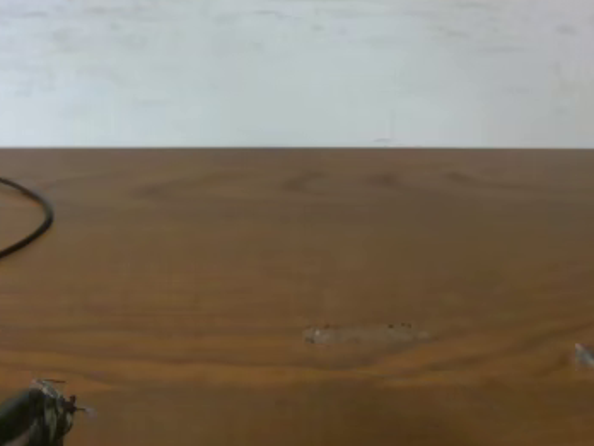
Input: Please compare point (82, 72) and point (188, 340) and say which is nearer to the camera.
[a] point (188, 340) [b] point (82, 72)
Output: a
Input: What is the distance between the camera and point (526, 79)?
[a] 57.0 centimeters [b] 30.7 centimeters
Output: a
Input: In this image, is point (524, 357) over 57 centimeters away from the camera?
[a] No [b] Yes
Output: a
